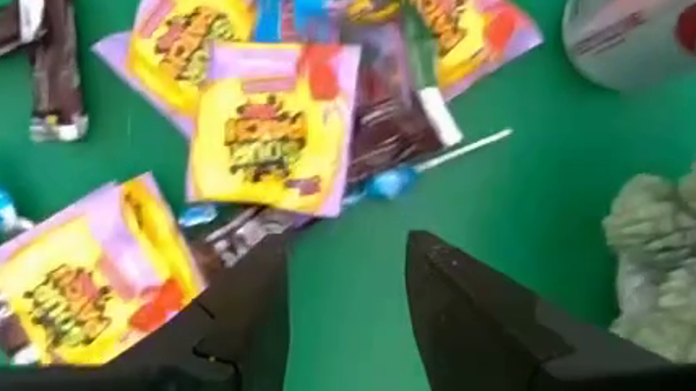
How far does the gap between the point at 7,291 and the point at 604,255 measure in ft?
0.979

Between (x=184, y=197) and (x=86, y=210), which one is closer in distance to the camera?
(x=86, y=210)

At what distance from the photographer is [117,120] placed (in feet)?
0.869

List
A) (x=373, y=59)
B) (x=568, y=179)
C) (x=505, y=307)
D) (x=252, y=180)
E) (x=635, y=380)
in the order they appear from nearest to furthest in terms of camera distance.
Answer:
(x=635, y=380) < (x=505, y=307) < (x=252, y=180) < (x=373, y=59) < (x=568, y=179)

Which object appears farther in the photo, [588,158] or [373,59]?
[588,158]

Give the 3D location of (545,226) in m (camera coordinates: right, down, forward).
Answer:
(0.101, 0.015, 0.285)

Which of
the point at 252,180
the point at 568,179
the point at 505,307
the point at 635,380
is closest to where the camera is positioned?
the point at 635,380

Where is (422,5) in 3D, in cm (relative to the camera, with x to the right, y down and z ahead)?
(3.7, -9.5, 26.5)

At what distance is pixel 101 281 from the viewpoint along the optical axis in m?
0.244

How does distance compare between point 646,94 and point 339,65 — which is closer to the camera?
point 339,65

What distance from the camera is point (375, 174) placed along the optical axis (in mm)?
257

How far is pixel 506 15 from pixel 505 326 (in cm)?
23.5

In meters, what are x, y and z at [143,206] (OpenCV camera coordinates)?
(-0.101, 0.006, 0.253)

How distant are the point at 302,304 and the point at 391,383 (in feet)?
0.197

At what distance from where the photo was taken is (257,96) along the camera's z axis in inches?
9.52

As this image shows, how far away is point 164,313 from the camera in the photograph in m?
0.249

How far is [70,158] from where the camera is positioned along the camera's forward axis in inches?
10.31

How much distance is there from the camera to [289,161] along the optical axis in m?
0.243

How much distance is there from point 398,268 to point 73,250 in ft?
0.526

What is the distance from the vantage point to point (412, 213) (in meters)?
0.279

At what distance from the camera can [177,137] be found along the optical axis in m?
0.268

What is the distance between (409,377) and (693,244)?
0.140 meters

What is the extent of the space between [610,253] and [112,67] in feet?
0.907
